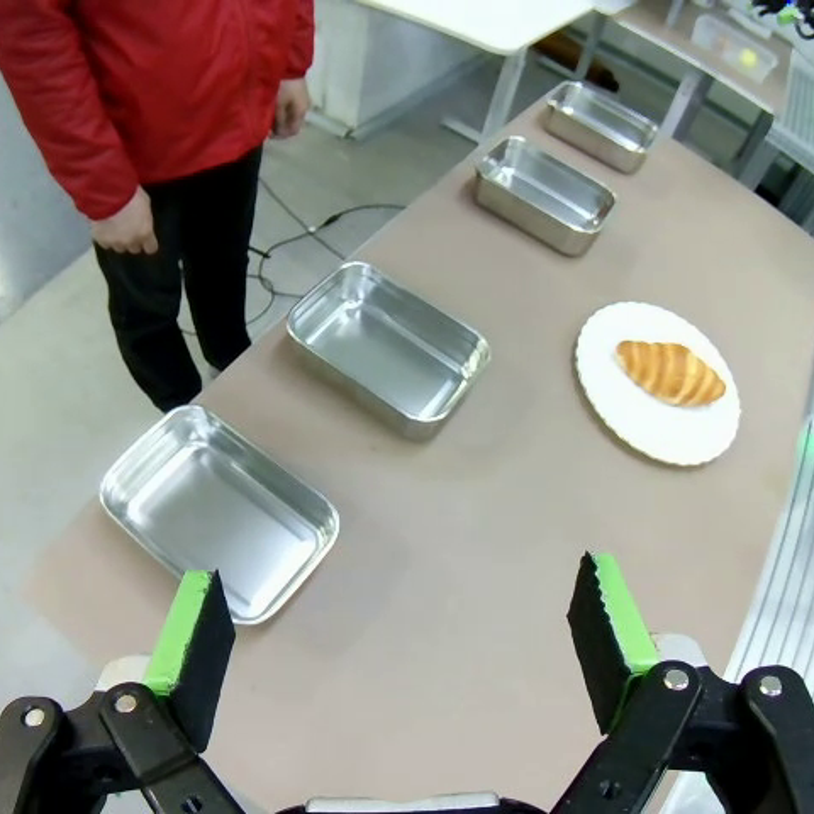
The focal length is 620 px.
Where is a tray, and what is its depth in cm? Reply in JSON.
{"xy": [195, 492], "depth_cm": 54.6}
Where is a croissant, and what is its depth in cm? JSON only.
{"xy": [663, 368], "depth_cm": 63.8}
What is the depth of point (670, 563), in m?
0.563
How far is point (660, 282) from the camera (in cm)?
76.1
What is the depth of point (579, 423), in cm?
63.4
